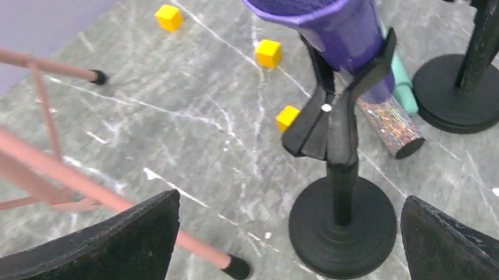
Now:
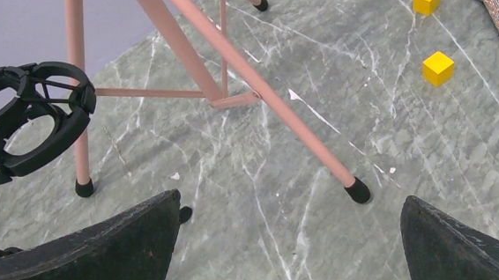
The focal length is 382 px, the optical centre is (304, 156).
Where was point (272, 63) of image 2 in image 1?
[121, 142]
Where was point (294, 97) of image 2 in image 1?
[151, 176]
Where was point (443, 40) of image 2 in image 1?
[293, 91]
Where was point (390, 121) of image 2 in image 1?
[256, 183]
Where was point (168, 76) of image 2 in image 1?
out of view
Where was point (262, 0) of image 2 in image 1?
[97, 74]
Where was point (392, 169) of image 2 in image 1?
[268, 234]
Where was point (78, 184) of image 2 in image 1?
out of view
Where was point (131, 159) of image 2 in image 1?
out of view
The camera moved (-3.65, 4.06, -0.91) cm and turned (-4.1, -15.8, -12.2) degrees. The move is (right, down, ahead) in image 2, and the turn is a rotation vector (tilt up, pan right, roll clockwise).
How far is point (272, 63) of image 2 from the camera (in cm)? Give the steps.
Match in image 1: (121, 142)
Lens distortion: small
Without the rotation = (121, 142) rotated by (4.1, 15.8, 12.2) degrees = (246, 92)
Shift in y = 92 - 63 = 29 px
Pixels from centre = 92 - 156 = -64 px
Depth = (focal length * move down - pixels from centre * move ahead) / shift = (382 * 4.06 - (-64) * (-0.91)) / 29 = (1550.92 - 58.24) / 29 = 1492.68 / 29 = 51.5 cm
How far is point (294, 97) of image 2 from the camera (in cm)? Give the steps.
Match in image 1: (151, 176)
Lens distortion: small
Without the rotation = (151, 176) rotated by (4.1, 15.8, 12.2) degrees = (265, 128)
Shift in y = 128 - 97 = 31 px
Pixels from centre = 128 - 156 = -28 px
Depth = (focal length * move down - pixels from centre * move ahead) / shift = (382 * 4.06 - (-28) * (-0.91)) / 31 = (1550.92 - 25.48) / 31 = 1525.44 / 31 = 49.2 cm
